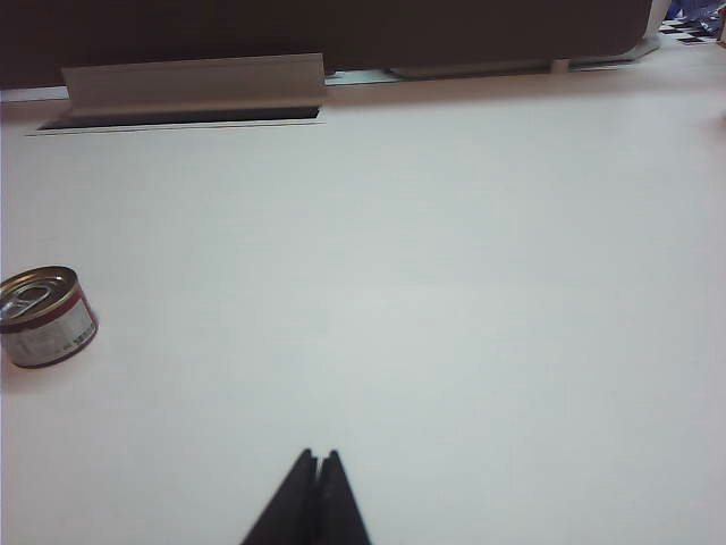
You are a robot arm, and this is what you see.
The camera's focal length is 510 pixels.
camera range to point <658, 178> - 44.1 cm
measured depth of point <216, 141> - 59.5 cm
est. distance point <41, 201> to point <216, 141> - 18.8 cm
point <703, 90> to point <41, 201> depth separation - 11.3 cm
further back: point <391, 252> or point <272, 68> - point <272, 68>
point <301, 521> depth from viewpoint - 8.2 cm
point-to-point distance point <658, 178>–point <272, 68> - 49.1 cm
